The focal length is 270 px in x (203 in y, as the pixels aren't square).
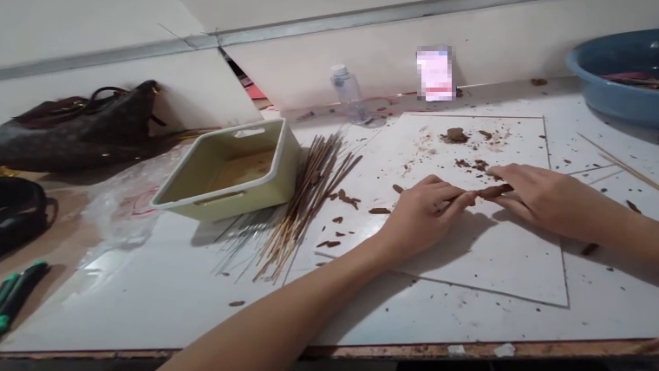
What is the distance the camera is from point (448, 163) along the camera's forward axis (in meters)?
0.447

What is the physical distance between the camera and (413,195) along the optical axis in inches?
12.31

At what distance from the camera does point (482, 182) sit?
0.391 meters

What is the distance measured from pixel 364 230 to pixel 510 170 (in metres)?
0.234

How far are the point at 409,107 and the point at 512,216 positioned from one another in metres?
0.468

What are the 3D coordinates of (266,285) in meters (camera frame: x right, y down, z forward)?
(-0.072, 0.169, 0.433)

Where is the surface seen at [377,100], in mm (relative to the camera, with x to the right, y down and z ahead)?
(134, -331, 748)

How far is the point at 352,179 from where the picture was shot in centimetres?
51.5

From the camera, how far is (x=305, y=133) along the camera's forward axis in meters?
0.718

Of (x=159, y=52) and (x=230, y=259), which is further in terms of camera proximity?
(x=159, y=52)

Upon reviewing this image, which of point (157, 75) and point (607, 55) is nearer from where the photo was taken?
point (607, 55)

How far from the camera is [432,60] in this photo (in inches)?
22.42

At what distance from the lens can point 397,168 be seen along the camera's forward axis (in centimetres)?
48.6

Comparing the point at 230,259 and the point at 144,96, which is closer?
the point at 230,259

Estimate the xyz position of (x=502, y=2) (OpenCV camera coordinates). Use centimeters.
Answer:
(32.0, -47.0, 37.8)

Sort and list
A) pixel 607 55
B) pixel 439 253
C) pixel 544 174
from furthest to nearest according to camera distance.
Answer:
pixel 607 55 > pixel 439 253 > pixel 544 174

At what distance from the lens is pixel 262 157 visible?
0.682m

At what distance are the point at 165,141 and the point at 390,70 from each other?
74.5 centimetres

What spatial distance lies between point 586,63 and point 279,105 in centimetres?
86.4

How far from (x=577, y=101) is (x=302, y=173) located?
64.2cm

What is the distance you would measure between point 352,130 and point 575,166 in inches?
19.11

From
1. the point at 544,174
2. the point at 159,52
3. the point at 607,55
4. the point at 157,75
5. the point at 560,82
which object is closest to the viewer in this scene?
the point at 544,174

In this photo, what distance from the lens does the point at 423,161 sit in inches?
18.62
